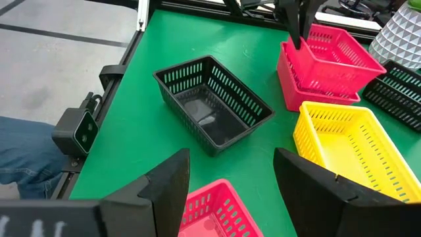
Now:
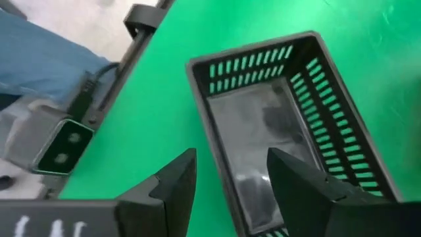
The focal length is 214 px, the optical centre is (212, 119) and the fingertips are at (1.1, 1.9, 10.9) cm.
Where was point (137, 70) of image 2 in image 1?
[117, 95]
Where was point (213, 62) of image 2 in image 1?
[165, 73]
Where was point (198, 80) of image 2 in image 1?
[160, 82]
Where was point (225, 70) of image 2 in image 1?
[172, 78]
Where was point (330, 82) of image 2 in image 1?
[228, 76]
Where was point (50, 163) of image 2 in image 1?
[79, 138]
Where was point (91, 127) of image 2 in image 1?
[97, 123]
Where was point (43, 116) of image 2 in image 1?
[72, 111]
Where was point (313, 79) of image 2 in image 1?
[219, 78]
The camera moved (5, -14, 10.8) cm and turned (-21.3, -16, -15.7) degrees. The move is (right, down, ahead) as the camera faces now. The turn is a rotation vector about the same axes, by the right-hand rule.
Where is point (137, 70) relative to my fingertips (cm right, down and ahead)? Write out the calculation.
Same point in image 1: (117, 95)
Lens distortion: small
With the camera's turn undone = (117, 95) rotated by (21.3, 16, 15.7) degrees = (196, -7)
Shift in y = -7 - 70 = -77 px
Pixels from centre = -7 - 119 = -126 px
Depth = (focal length * move down - pixels from centre * move ahead) / shift = (214 * (-14) - (-126) * 10.8) / (-77) = (-2996 - (-1360.8)) / (-77) = -1635.2 / (-77) = 21.2 cm
Right of the camera = (x - centre x) * depth / focal length = (137 - 212) * 21.2 / 214 = -7.4 cm
Down from the camera = (y - centre y) * depth / focal length = (70 - 119) * 21.2 / 214 = -4.9 cm
From the fingertips = (right, down, depth) - fingertips = (-7.4, -4.9, 21.2) - (1.1, 1.9, 10.9) = (-8.5, -6.8, 10.3) cm
Between the fingers? no
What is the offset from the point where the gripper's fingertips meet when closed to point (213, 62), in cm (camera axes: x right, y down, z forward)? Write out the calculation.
Same point in image 1: (165, 73)
Lens distortion: small
With the camera's turn undone = (165, 73) rotated by (21.3, 16, 15.7) degrees = (251, -25)
Shift in y = -25 - 62 = -87 px
Pixels from centre = -25 - 119 = -144 px
Depth = (focal length * move down - pixels from centre * move ahead) / shift = (214 * (-14) - (-144) * 10.8) / (-87) = (-2996 - (-1555.2)) / (-87) = -1440.8 / (-87) = 16.6 cm
Right of the camera = (x - centre x) * depth / focal length = (213 - 212) * 16.6 / 214 = 0.1 cm
Down from the camera = (y - centre y) * depth / focal length = (62 - 119) * 16.6 / 214 = -4.4 cm
From the fingertips = (right, down, depth) - fingertips = (0.1, -4.4, 16.6) - (1.1, 1.9, 10.9) = (-1.0, -6.3, 5.7) cm
Between the fingers? no
